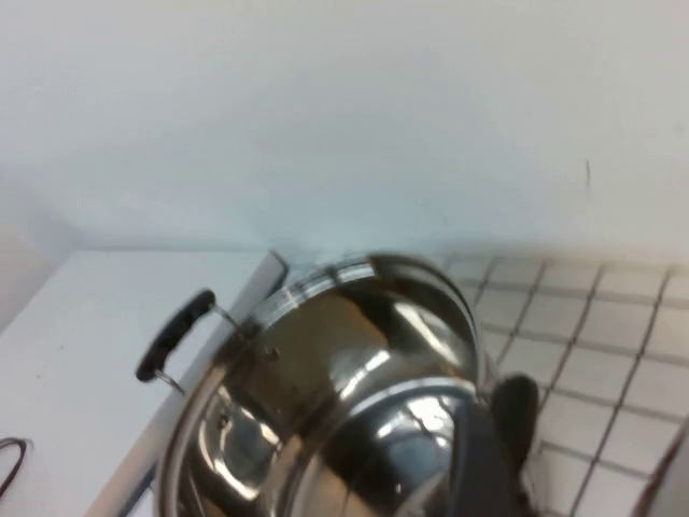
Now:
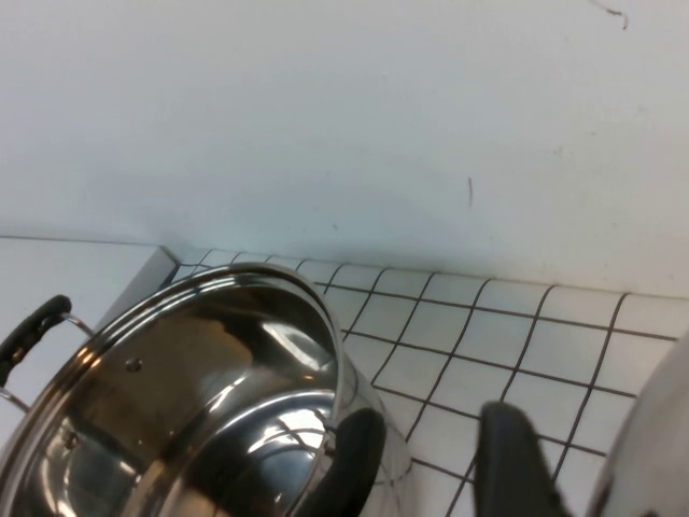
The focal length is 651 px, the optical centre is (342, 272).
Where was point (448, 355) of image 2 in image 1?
[567, 345]
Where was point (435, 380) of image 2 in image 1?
[556, 369]
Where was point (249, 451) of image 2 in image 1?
[375, 433]
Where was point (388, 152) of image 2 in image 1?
[505, 145]
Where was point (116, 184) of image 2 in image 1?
[235, 193]
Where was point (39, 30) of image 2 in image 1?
[175, 53]
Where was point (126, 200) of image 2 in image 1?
[243, 207]
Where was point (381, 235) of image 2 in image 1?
[494, 227]
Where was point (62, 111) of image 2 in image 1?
[190, 126]
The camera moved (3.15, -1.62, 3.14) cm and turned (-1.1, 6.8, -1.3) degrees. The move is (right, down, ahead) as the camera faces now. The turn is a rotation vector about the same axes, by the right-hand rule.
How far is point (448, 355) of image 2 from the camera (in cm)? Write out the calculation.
Match in image 1: (567, 345)
Lens distortion: small
Without the rotation = (567, 345) rotated by (1.1, -6.8, 1.3) degrees = (482, 334)
Parallax in x = 482 - 448 = 34 px
Pixels from centre = 482 - 342 = 140 px
Depth = (focal length * move right - pixels from centre * move ahead) / parallax = (651 * 3.15 - 140 * 3.14) / 34 = (2050.65 - 439.6) / 34 = 1611.05 / 34 = 47.4 cm
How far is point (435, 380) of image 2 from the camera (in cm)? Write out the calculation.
Match in image 1: (556, 369)
Lens distortion: small
Without the rotation = (556, 369) rotated by (1.1, -6.8, 1.3) degrees = (471, 357)
Parallax in x = 471 - 435 = 36 px
Pixels from centre = 471 - 342 = 129 px
Depth = (focal length * move right - pixels from centre * move ahead) / parallax = (651 * 3.15 - 129 * 3.14) / 36 = (2050.65 - 405.06) / 36 = 1645.59 / 36 = 45.7 cm
